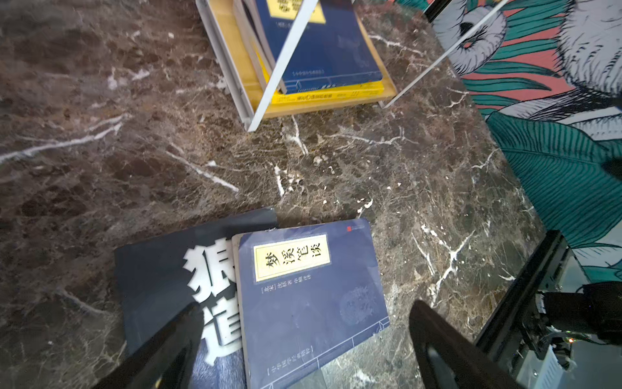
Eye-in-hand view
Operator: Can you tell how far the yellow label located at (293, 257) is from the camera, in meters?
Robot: 0.232
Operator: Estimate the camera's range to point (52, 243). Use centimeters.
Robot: 17.7
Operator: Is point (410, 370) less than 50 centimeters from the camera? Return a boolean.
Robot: True
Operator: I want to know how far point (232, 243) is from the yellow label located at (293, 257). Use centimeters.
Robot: 6.4
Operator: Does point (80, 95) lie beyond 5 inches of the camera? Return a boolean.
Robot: True
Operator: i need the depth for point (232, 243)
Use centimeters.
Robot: 21.6
